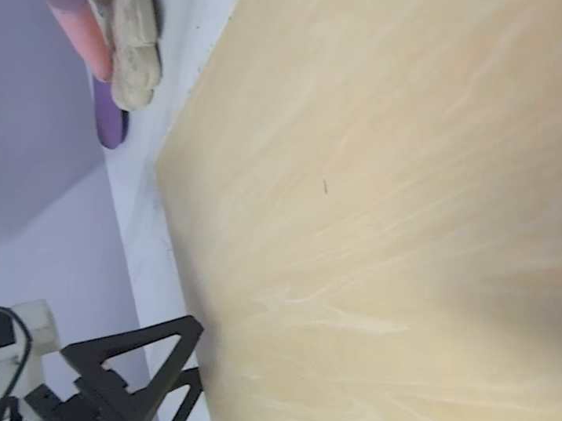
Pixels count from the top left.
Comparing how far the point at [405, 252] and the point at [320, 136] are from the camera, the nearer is the point at [405, 252].
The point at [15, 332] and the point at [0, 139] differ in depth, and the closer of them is the point at [15, 332].
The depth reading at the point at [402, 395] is sixteen centimetres.
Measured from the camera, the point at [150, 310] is sixty-five centimetres away.
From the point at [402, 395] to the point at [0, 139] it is sixty-five centimetres.
